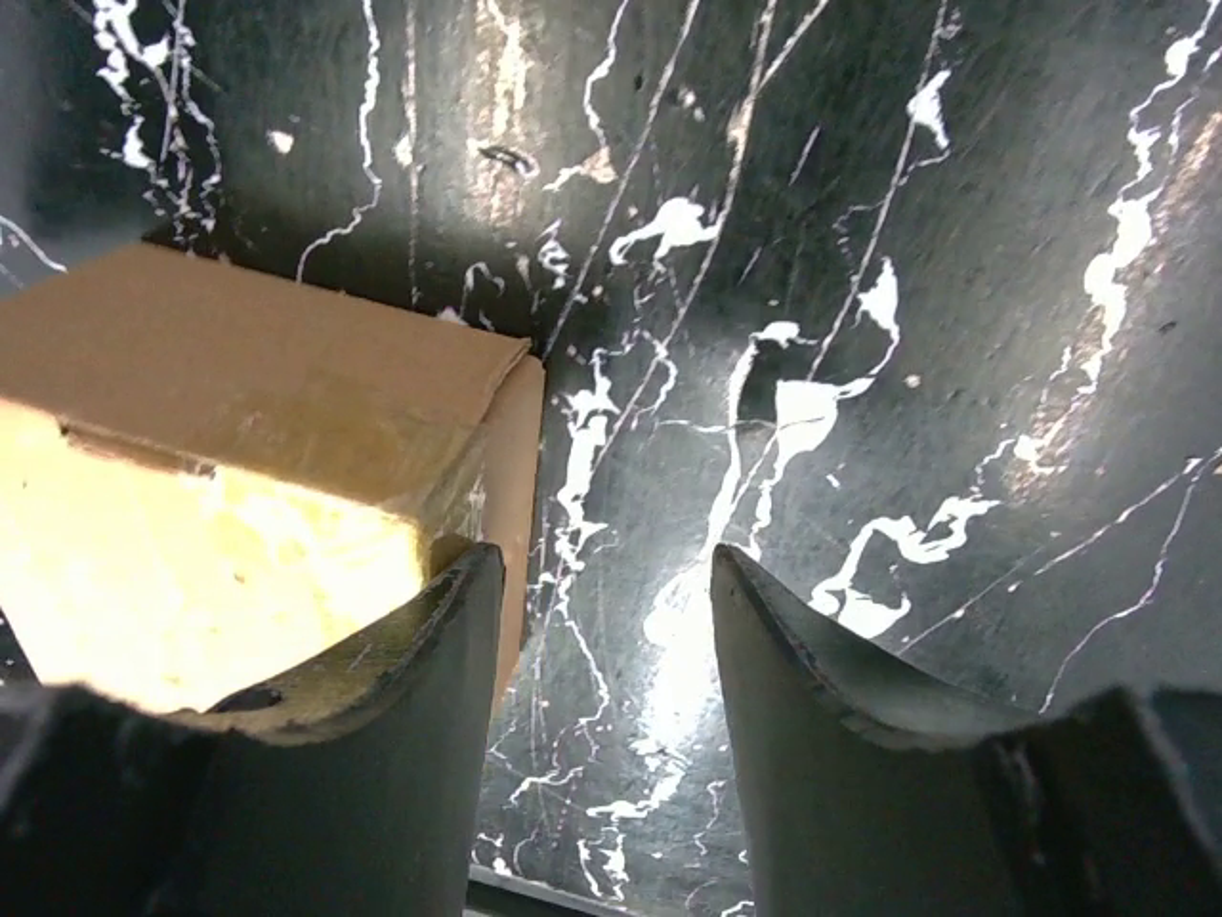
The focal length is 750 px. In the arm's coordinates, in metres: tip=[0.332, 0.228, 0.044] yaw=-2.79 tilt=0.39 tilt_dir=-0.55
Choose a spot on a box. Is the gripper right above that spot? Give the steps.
Box: pixel (243, 453)
Where the gripper would land: (647, 469)
Gap right in the picture ≈ -0.055 m
Gap up in the picture ≈ 0.033 m
Picture right, in the arm's axes = (cos(yaw), sin(yaw)) = (cos(-2.79), sin(-2.79)) = (-0.939, -0.344)
Picture up, in the arm's axes = (-sin(yaw), cos(yaw)) = (0.344, -0.939)
Move = gap right × picture right + gap up × picture up = -0.055 × (-0.939, -0.344) + 0.033 × (0.344, -0.939) = (0.063, -0.012) m
New position = tip + move = (0.332, 0.228) + (0.063, -0.012) = (0.395, 0.216) m
Length of the move = √(0.063² + (-0.012)²) = 0.064 m
Lined up (within 0.02 m)? 0.064 ≥ 0.02, so no
